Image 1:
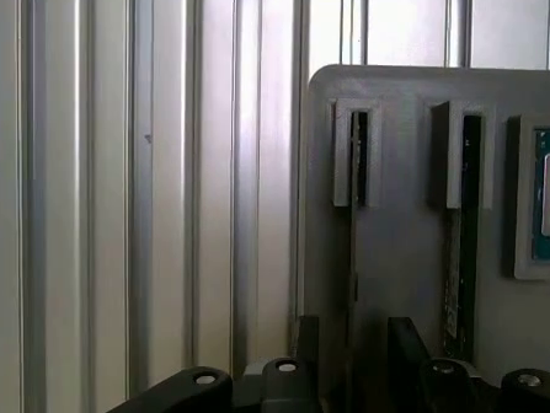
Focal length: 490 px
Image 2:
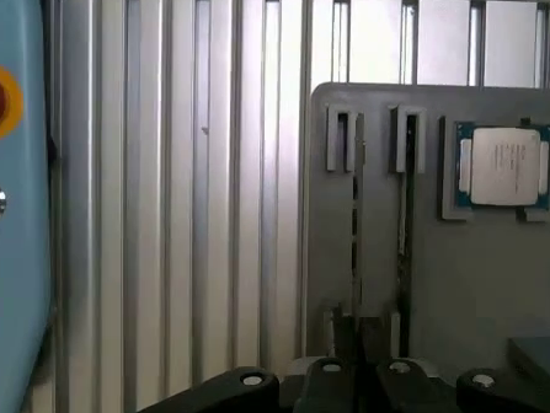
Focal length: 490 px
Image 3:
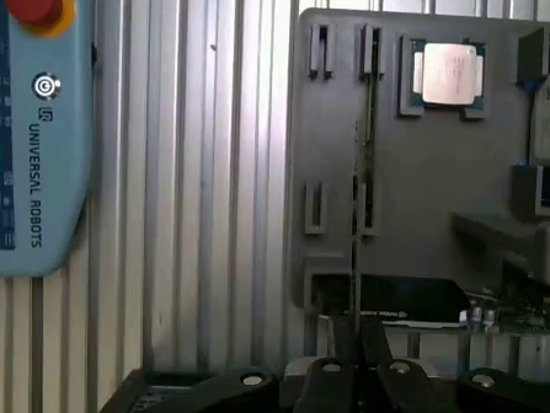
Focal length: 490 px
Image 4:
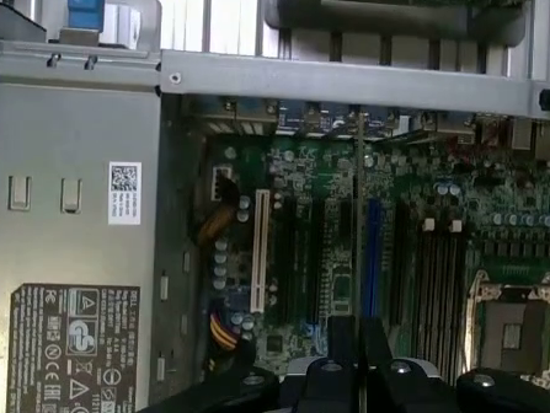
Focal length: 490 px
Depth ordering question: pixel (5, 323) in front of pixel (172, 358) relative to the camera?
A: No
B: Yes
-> B
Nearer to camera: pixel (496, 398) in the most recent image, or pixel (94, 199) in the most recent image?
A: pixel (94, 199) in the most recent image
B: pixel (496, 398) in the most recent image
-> B
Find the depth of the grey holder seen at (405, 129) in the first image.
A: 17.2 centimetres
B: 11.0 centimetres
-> A
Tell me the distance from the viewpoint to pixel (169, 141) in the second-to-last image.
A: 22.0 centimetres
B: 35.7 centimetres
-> B
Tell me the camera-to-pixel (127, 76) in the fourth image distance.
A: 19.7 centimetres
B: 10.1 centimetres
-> A
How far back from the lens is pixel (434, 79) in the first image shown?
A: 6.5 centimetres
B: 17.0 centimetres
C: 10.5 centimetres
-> B
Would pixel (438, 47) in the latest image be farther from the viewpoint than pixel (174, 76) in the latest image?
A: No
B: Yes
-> B
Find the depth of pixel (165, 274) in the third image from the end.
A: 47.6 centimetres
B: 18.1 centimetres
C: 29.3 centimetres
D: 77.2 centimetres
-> C
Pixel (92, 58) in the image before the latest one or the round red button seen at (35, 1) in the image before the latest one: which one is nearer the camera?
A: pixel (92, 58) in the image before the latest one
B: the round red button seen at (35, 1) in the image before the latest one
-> B
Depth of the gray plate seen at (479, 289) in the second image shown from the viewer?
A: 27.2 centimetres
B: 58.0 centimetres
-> A
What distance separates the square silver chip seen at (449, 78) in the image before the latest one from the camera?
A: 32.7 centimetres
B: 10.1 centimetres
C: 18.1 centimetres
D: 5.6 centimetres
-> A
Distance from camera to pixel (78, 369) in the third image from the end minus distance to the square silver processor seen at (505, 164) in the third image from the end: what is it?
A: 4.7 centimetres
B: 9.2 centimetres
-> A
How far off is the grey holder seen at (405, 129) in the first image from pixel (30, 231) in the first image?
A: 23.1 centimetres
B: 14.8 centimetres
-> B
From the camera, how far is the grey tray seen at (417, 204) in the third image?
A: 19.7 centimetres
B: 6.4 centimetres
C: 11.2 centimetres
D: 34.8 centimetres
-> D
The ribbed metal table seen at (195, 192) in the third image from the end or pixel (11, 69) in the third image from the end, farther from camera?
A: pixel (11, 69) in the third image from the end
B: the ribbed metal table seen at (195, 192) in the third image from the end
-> B
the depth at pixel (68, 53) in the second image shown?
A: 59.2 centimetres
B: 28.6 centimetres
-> B
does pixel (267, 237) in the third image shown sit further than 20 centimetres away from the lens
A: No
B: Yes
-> B
